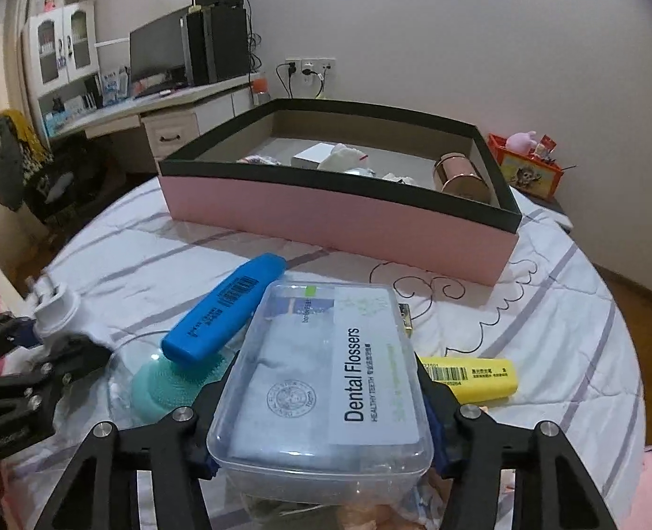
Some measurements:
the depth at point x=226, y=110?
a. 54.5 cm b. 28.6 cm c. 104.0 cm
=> c.
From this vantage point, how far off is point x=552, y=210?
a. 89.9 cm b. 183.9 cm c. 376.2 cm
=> a.
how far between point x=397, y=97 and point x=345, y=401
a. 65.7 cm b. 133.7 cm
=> b.
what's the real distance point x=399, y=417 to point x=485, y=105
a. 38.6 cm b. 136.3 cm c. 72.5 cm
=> b.
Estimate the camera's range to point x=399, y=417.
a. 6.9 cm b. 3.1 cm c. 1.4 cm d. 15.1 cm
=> a.
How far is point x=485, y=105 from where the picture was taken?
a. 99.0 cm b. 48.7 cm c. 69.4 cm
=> a.
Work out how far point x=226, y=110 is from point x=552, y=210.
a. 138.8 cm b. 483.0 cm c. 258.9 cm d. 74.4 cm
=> a.
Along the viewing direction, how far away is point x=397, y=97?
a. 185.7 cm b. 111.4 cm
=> b.
